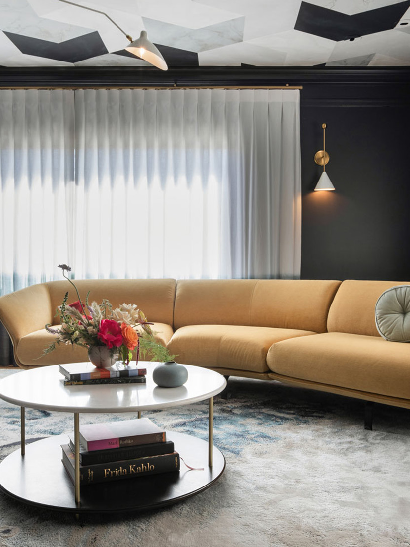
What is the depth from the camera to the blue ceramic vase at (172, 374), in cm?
191.1
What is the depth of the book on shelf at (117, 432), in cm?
183.6
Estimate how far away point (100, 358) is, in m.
2.043
